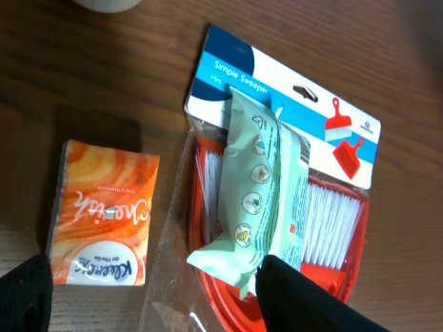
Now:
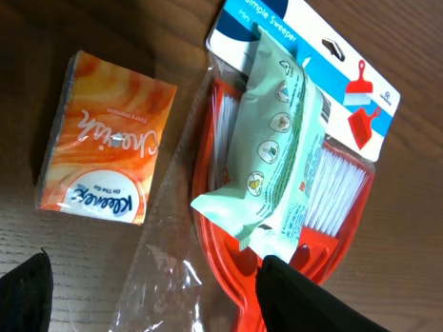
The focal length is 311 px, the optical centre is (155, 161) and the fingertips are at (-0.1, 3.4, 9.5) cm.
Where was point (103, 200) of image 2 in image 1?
[104, 268]
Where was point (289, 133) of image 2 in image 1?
[269, 182]
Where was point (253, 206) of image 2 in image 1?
[244, 256]
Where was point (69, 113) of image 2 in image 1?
[65, 195]
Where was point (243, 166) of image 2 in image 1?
[231, 220]
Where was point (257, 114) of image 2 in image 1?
[239, 167]
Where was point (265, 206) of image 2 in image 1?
[256, 255]
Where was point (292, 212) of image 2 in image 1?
[287, 254]
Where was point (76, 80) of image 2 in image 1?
[69, 166]
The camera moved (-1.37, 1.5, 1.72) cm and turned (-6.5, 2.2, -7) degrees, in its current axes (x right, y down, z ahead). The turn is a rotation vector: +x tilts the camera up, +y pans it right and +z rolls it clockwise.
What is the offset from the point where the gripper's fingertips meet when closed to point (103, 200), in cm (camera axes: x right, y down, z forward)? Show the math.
Match in image 1: (104, 268)
Lens distortion: small
With the camera's turn undone = (104, 268) rotated by (6.5, -2.2, 7) degrees = (83, 223)
Shift in y = 223 − 200 = 23 px
Pixels from centre = 223 − 161 = 62 px
Depth = (focal length × move down − pixels from centre × move ahead) / shift = (311 × 1.5 − 62 × 1.72) / 23 = (466.5 − 106.64) / 23 = 359.86 / 23 = 15.6 cm
Right of the camera = (x − centre x) × depth / focal length = (103 − 155) × 15.6 / 311 = -2.6 cm
Down from the camera = (y − centre y) × depth / focal length = (200 − 161) × 15.6 / 311 = 2.0 cm
From the fingertips = (right, down, depth) − fingertips = (-2.6, 2.0, 15.6) − (-0.1, 3.4, 9.5) = (-2.5, -1.4, 6.1) cm
Between the fingers? no
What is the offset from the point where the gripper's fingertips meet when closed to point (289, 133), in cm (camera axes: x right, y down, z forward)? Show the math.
Match in image 1: (269, 182)
Lens distortion: small
With the camera's turn undone = (269, 182) rotated by (6.5, -2.2, 7) degrees = (254, 160)
Shift in x = 254 − 289 = -35 px
Pixels from centre = 254 − 155 = 99 px
Depth = (focal length × move right − pixels from centre × move ahead) / shift = (311 × (-1.37) − 99 × 1.72) / (-35) = (-426.07 − 170.28) / (-35) = -596.35 / (-35) = 17.0 cm
Right of the camera = (x − centre x) × depth / focal length = (289 − 155) × 17.0 / 311 = 7.3 cm
Down from the camera = (y − centre y) × depth / focal length = (133 − 161) × 17.0 / 311 = -1.5 cm
From the fingertips = (right, down, depth) − fingertips = (7.3, -1.5, 17.0) − (-0.1, 3.4, 9.5) = (7.4, -4.9, 7.5) cm
Between the fingers? no
